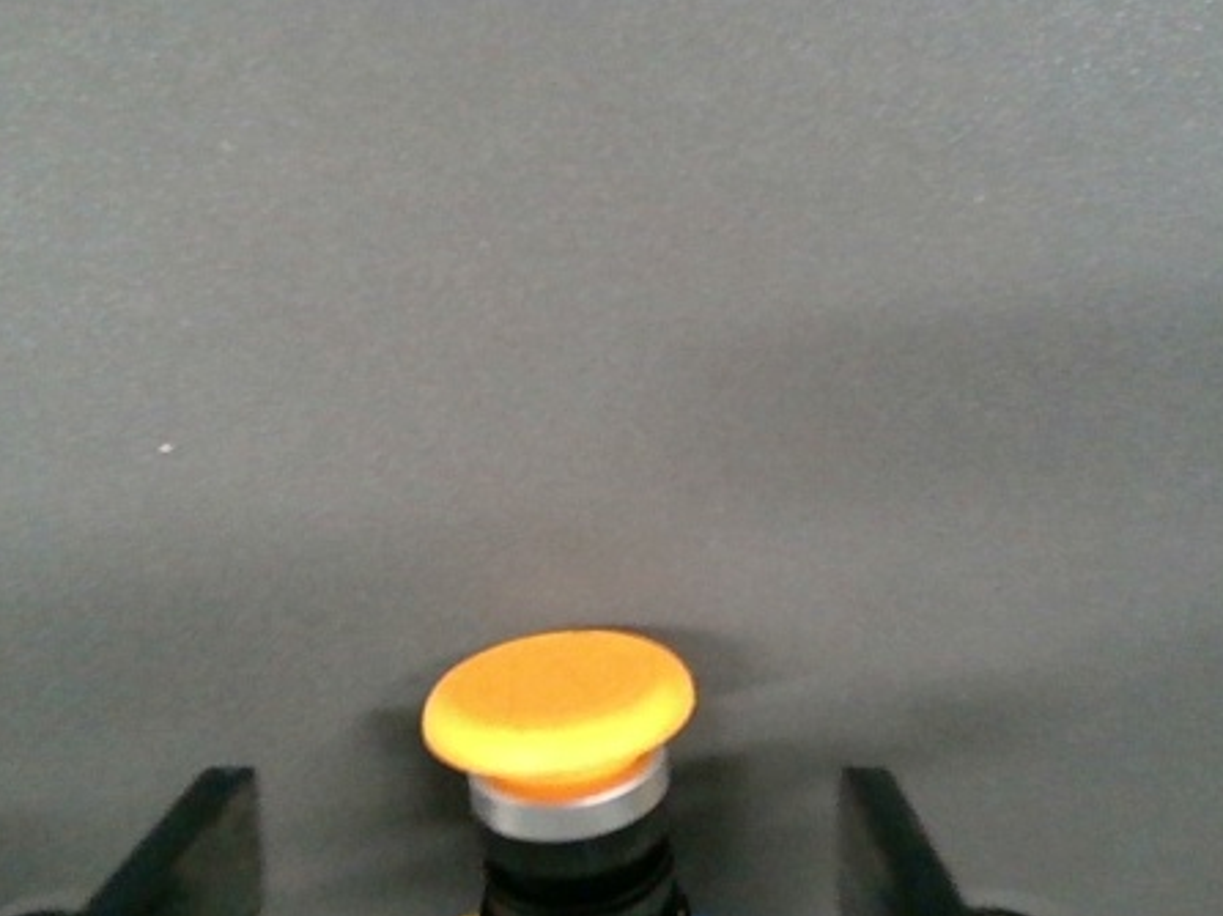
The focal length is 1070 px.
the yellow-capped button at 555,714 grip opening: 1.5 inches
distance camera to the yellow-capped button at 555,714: 5.8 inches
